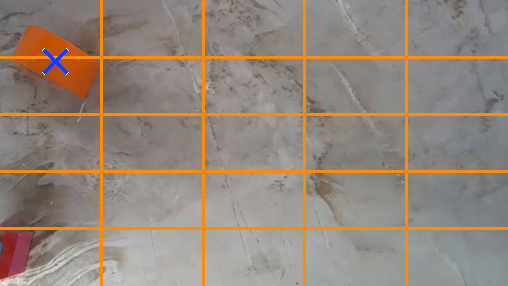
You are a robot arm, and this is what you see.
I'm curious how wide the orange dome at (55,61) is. Approximately 3.3 cm.
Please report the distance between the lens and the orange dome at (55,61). Approximately 25.9 cm.
